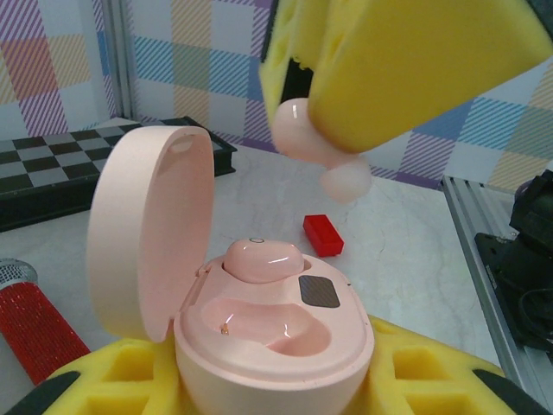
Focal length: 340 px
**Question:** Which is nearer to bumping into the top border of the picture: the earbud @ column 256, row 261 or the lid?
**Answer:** the lid

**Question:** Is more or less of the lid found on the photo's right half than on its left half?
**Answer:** less

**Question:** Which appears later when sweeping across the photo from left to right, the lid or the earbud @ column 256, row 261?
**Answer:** the earbud

